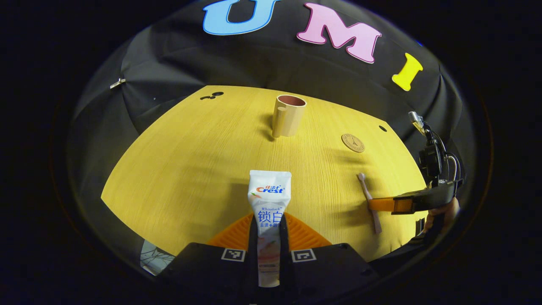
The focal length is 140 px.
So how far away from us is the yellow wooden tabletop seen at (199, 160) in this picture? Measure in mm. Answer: About 270 mm.
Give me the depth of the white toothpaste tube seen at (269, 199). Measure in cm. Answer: It's roughly 13.6 cm from the lens.
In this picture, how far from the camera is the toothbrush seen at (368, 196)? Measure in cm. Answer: The toothbrush seen at (368, 196) sits about 24.8 cm away.
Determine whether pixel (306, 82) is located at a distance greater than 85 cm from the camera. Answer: no
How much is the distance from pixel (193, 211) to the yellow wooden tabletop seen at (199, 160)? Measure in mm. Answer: ~127 mm
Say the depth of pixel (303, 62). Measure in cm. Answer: Depth: 42.4 cm.
